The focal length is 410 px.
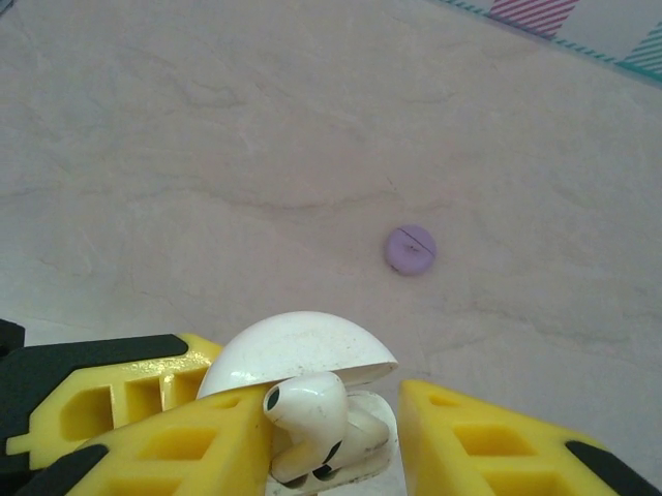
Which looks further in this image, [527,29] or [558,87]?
[527,29]

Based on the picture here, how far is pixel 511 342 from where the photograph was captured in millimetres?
390

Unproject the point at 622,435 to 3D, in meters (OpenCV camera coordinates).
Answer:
(0.271, 0.170, 0.368)

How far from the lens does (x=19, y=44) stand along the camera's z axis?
48.1cm

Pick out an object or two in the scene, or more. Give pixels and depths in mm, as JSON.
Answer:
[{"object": "charging case", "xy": [300, 349], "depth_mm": 88}, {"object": "tabletop", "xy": [156, 155], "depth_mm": 442}]

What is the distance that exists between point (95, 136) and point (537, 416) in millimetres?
535

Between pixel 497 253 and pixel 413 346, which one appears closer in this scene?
pixel 413 346

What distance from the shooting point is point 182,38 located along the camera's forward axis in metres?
0.49

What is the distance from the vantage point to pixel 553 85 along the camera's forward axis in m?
0.48

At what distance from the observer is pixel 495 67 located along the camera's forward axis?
1.591 ft

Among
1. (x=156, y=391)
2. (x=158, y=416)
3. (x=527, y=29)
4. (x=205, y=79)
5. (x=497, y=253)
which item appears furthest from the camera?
(x=527, y=29)

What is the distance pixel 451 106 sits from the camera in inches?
18.40

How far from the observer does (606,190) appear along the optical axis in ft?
1.45

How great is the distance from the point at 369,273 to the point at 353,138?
0.506ft

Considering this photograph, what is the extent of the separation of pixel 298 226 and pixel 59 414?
0.34 m

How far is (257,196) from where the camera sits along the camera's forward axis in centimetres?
43.0

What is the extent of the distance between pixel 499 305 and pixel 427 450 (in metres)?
0.37

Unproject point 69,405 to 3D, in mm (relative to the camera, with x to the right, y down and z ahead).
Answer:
(-57, 34, 89)
